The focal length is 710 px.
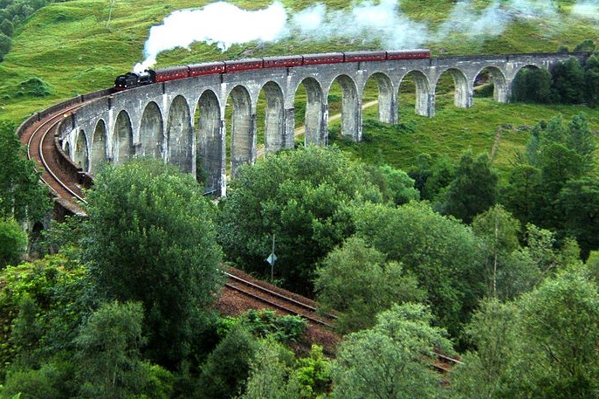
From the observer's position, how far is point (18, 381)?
68.0 feet

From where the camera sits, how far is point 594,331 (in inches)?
778

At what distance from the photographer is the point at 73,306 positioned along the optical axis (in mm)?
25574

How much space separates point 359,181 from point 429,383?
25.1 metres

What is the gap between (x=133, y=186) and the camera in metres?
25.4

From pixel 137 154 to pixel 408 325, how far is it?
41605 mm

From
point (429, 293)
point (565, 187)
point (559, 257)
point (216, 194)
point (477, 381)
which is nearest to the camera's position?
point (477, 381)

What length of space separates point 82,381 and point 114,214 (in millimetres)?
6222

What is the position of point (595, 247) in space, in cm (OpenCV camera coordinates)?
(2263, 366, 5403)

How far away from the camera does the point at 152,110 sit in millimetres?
61910

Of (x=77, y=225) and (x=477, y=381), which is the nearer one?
(x=477, y=381)

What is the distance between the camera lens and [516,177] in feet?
195

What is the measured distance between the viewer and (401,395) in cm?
1836

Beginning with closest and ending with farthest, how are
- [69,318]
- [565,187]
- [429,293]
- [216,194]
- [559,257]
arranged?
[69,318]
[429,293]
[559,257]
[565,187]
[216,194]

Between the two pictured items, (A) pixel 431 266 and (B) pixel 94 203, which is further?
(A) pixel 431 266

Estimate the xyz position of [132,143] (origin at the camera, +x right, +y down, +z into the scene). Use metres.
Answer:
(-13.68, -4.58, 58.02)

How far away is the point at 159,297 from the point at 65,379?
4.16 metres

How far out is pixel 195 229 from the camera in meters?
26.0

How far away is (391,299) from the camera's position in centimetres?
2688

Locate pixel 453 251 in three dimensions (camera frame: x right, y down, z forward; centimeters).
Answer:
(771, 262, 3544)

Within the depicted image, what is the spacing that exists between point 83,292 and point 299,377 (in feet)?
28.4

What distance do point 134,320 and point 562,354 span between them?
12.5 meters

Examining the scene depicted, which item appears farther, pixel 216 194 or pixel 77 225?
pixel 216 194
